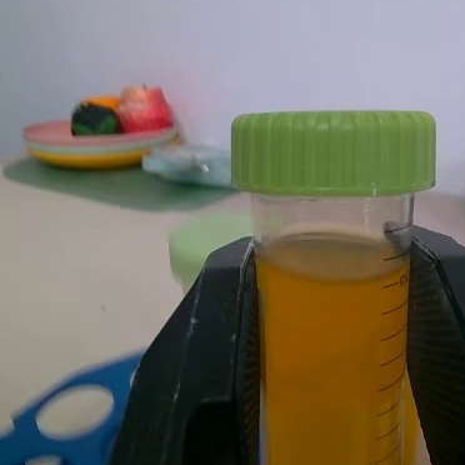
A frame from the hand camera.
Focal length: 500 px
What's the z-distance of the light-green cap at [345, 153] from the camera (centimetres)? ~7.0 centimetres
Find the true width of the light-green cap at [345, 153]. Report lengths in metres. ~0.012 metres
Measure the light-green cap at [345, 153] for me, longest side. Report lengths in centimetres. ~3.2 centimetres
